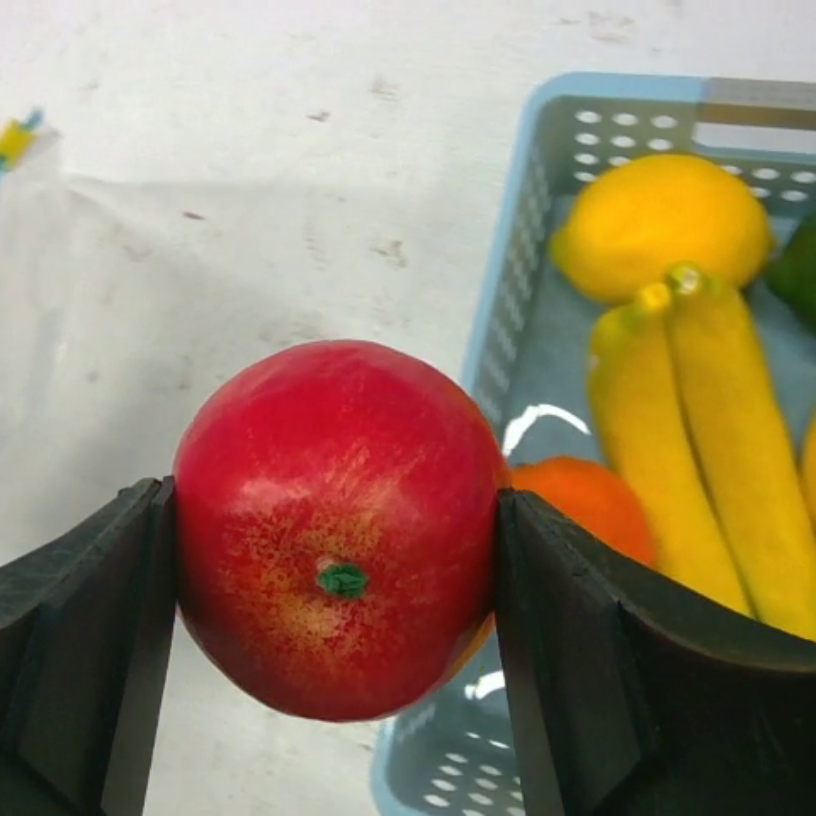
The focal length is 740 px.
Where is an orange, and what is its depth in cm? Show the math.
Location: (583, 492)
Edge pixels: (537, 463), (654, 536)
Span in pixels = sqrt((654 - 537)^2 + (536 - 463)^2) = 138 px
Real span: about 5.1 cm
Depth = focal length * real span / span in pixels = 740 * 5.1 / 138 = 27.3 cm
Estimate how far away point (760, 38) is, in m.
0.355
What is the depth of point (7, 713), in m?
0.070
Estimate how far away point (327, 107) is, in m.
0.416
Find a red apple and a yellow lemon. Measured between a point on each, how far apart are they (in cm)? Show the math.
Red apple: at (339, 471), depth: about 12.4 cm
Yellow lemon: at (665, 213), depth: about 29.3 cm
Difference in the image plane: about 15.5 cm
Depth difference = 29.3 - 12.4 = 16.9 cm
Total distance = sqrt(difference in the image plane^2 + depth difference^2) = sqrt(15.5^2 + 16.9^2) = 22.9 cm
